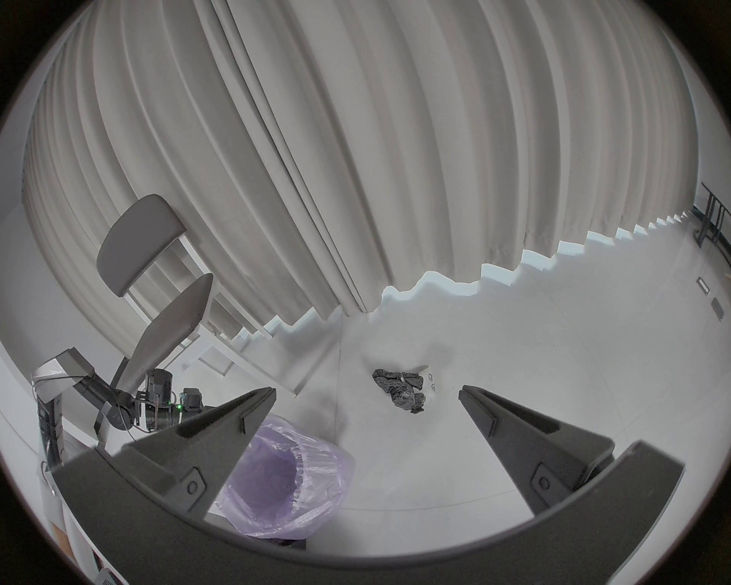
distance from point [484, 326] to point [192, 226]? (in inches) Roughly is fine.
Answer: Approximately 45 inches
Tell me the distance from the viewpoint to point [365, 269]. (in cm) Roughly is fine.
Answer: Approximately 68 centimetres
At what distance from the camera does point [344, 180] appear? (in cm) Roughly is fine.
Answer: Approximately 53 centimetres
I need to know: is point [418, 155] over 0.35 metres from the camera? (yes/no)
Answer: Yes
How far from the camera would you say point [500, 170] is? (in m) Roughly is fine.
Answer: Approximately 0.45 metres
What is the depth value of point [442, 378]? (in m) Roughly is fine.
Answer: Approximately 0.52 metres
